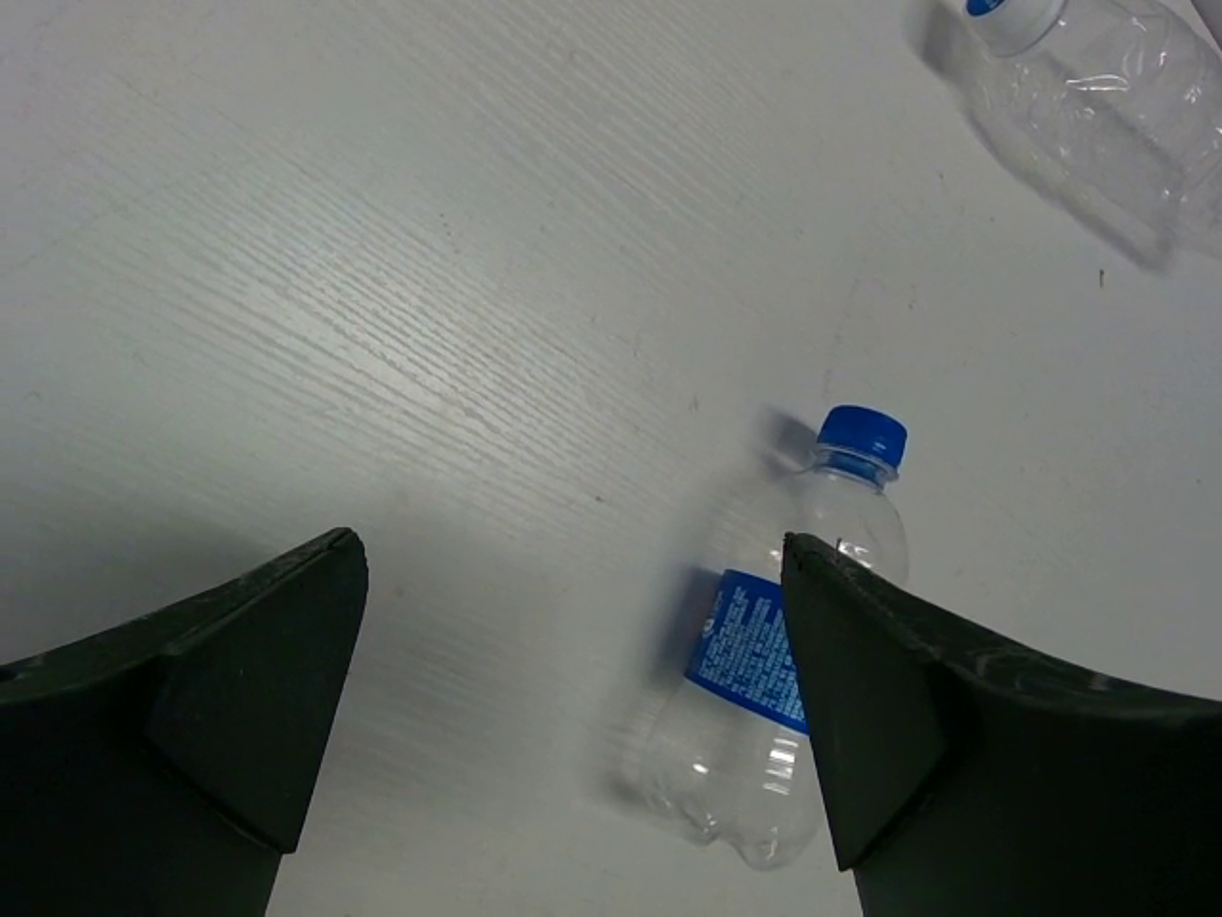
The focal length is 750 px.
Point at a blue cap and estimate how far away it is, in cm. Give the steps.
Location: (863, 430)
Opposite edges: (825, 419), (904, 447)
Span in the image = sqrt((904 - 825)**2 + (447 - 419)**2) = 84 px
Real span ~ 2.9 cm
Distance = focal length * real span / span in the image = 750 * 2.9 / 84 = 25.9 cm
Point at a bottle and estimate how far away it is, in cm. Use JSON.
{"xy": [728, 765], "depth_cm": 24.3}
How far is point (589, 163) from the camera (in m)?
0.256
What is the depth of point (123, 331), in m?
0.200
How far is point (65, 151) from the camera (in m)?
0.192
